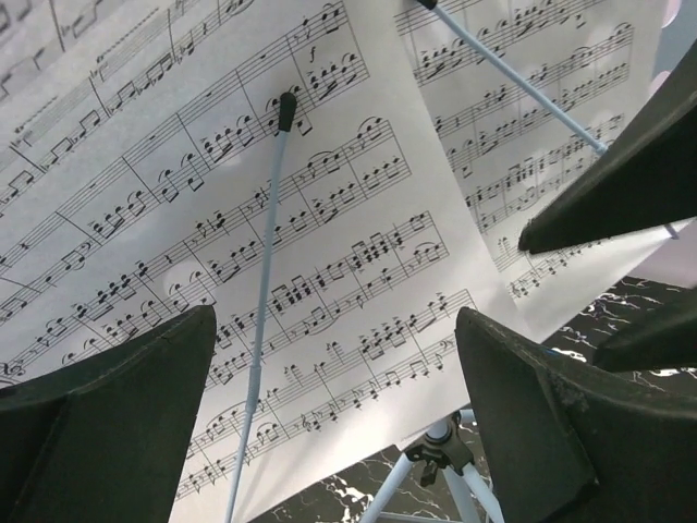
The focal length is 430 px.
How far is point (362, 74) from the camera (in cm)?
15.9
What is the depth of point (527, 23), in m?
0.175
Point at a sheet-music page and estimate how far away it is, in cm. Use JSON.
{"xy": [136, 196], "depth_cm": 14.6}
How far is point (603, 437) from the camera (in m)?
0.067
